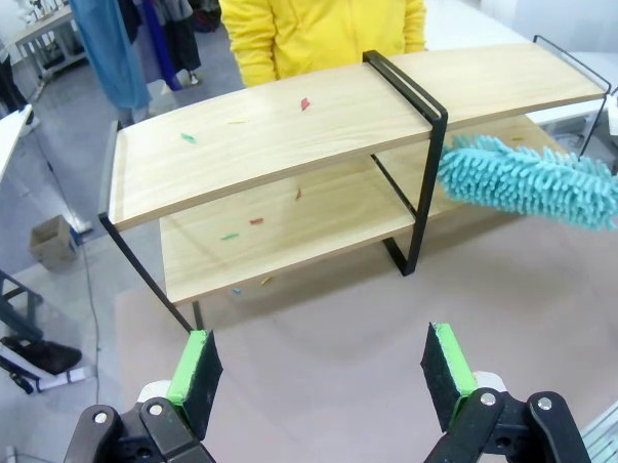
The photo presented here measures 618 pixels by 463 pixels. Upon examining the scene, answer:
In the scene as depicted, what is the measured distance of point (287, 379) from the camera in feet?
1.952

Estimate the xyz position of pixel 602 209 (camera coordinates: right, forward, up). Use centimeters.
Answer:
(38.4, 38.1, 3.1)

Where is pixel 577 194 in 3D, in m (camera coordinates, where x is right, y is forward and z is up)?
(0.351, 0.397, 0.050)

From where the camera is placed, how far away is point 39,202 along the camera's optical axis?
2228 mm

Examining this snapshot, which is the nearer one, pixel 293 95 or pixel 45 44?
pixel 293 95

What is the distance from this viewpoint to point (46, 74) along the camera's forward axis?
3861mm

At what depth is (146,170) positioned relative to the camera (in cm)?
43.9

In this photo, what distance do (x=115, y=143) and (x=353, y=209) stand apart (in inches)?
15.06

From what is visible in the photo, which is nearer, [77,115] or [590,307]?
[590,307]

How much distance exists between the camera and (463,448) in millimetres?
72

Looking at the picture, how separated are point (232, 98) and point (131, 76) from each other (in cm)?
239.4

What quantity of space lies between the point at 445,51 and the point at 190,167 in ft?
1.500

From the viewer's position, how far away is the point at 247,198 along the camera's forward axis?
0.637 metres

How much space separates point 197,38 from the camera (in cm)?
362.5

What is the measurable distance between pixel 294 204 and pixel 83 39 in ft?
8.263

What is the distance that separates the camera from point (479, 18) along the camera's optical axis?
4.870 ft

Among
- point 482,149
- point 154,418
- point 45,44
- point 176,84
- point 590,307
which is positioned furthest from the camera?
point 45,44

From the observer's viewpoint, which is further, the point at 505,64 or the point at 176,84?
the point at 176,84

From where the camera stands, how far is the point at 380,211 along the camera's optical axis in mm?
592

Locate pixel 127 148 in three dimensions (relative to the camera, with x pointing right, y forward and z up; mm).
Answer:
(-258, 478, 119)

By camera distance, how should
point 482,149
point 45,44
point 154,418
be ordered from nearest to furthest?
point 154,418 → point 482,149 → point 45,44

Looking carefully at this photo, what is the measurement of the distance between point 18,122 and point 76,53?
3392mm

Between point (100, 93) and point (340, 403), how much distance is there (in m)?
3.725
